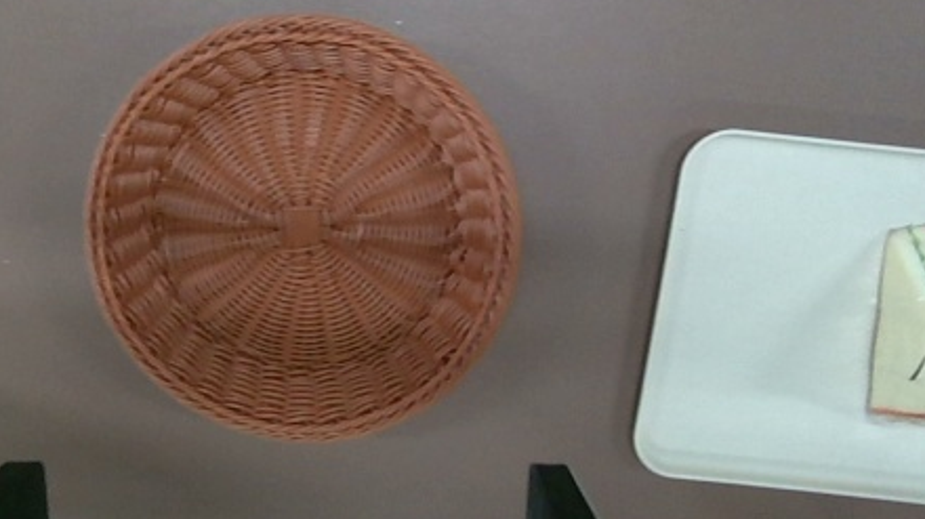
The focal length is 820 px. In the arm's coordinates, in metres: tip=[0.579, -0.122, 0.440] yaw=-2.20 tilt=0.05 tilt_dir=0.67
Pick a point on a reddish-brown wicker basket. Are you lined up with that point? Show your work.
Reddish-brown wicker basket: at (303, 225)
Spot straight below the gripper: (363, 196)
Gap right in the image: about -0.044 m
Gap up in the image: about -0.022 m
Image right, in the arm's axes = (cos(yaw), sin(yaw)) = (cos(-2.20), sin(-2.20)) = (-0.589, -0.808)
Image up, in the arm's axes = (-sin(yaw), cos(yaw)) = (0.808, -0.589)
Move = gap right * image right + gap up * image up = -0.044 * (-0.589, -0.808) + (-0.022) * (0.808, -0.589) = (0.008, 0.049) m
New position = tip + move = (0.579, -0.122) + (0.008, 0.049) = (0.587, -0.073) m
Distance to move = sqrt(0.008^2 + 0.049^2) = 0.050 m
Lined up (within 0.02 m)? 0.050 >= 0.02, so no
